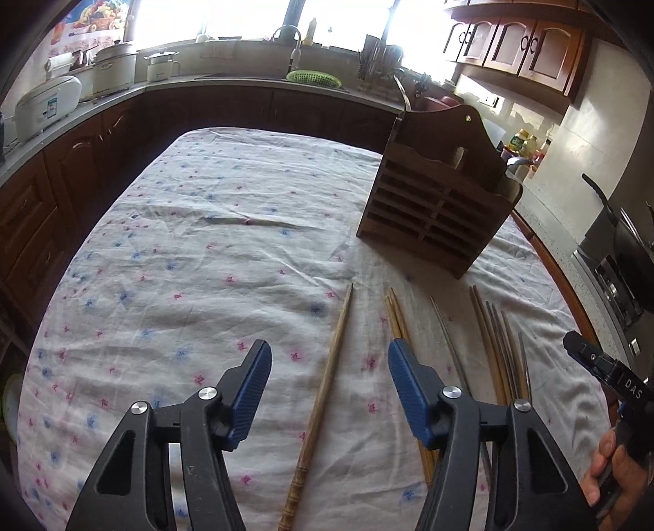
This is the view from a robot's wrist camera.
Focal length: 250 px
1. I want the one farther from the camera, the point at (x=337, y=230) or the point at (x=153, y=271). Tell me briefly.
Looks like the point at (x=337, y=230).
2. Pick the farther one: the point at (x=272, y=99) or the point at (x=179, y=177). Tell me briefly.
The point at (x=272, y=99).
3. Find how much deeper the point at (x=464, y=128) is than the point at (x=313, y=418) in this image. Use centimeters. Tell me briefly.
I'd say 7 cm.
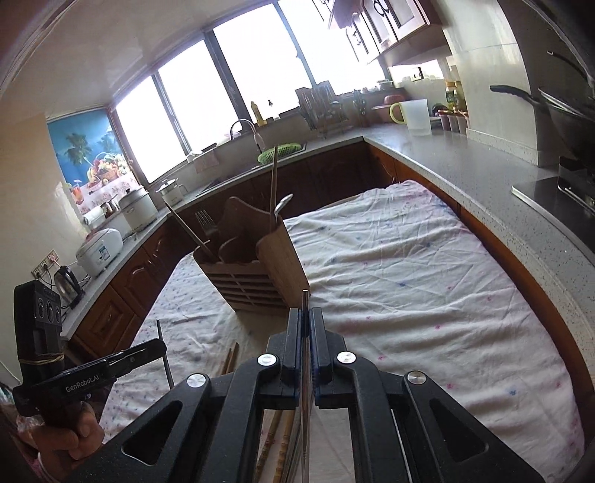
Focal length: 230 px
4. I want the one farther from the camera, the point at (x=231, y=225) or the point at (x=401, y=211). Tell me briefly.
Looks like the point at (x=401, y=211).
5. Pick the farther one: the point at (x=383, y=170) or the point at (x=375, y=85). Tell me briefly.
The point at (x=375, y=85).
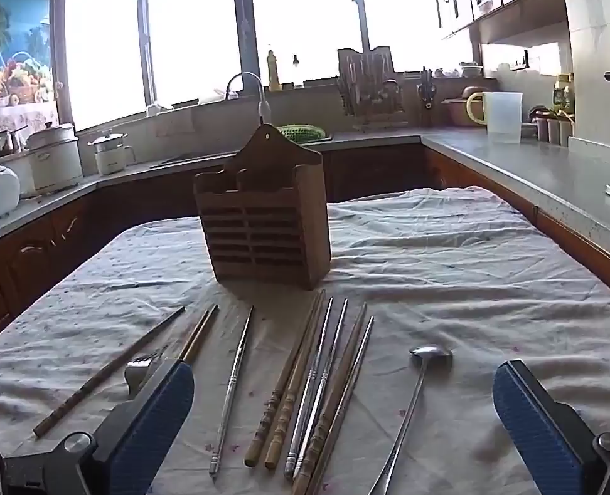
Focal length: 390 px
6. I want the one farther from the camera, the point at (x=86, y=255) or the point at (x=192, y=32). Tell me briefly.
Looks like the point at (x=192, y=32).
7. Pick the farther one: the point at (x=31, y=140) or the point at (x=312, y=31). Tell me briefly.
The point at (x=312, y=31).
